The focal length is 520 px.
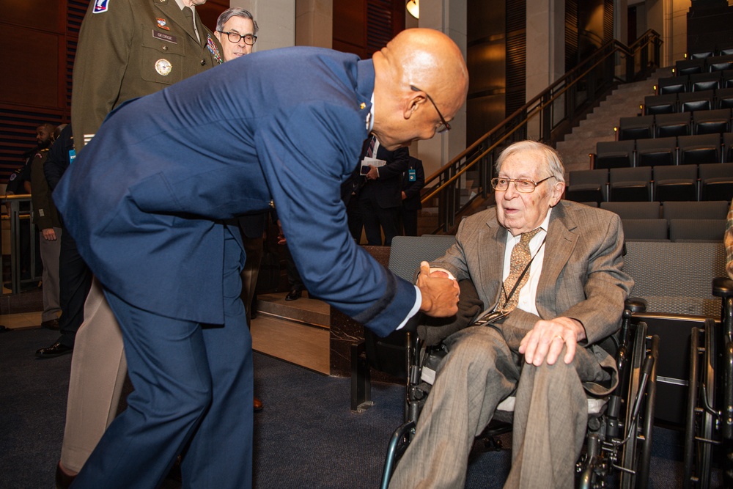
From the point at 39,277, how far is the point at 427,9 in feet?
20.2

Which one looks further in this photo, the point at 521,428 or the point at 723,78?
the point at 723,78

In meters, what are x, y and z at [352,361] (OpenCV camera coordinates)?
(-0.07, 0.60, 2.68)

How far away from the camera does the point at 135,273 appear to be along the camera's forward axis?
1.13 m

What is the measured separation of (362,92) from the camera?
115 cm

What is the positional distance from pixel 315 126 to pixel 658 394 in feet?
5.36

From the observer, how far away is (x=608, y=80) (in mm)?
10367

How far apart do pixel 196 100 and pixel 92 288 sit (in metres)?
0.78

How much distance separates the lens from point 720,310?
6.15ft

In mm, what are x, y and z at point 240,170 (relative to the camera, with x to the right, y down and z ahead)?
(-272, -160, 1126)

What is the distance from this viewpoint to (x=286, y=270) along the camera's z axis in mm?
6027

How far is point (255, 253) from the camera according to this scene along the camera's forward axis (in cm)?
223

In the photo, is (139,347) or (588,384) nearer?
(139,347)

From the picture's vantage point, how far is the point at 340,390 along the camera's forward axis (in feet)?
9.60

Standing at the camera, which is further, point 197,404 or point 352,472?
point 352,472

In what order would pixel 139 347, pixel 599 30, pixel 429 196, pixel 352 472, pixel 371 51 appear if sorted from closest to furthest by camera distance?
pixel 139 347 < pixel 352 472 < pixel 429 196 < pixel 371 51 < pixel 599 30

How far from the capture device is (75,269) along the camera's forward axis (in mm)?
3422

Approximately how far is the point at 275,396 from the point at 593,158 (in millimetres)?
4814

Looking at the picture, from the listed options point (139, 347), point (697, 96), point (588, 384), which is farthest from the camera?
point (697, 96)

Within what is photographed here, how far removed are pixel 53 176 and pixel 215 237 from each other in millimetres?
2957

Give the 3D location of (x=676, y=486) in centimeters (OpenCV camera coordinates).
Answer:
(110, 86, 184)

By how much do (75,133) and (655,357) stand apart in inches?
74.6

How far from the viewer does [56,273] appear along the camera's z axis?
14.8 feet
